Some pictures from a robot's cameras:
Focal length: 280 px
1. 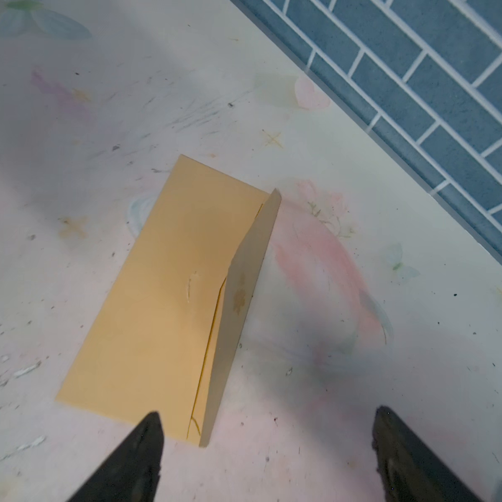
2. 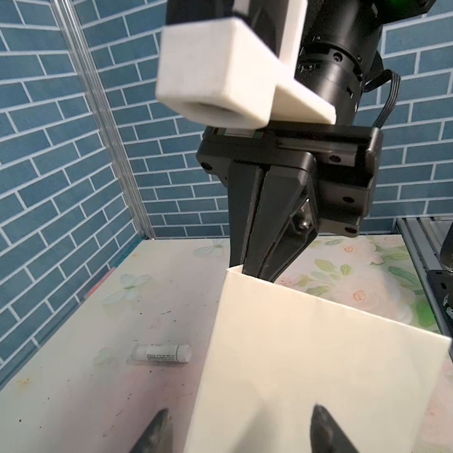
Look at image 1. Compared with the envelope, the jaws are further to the right in the image.
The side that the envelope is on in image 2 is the right.
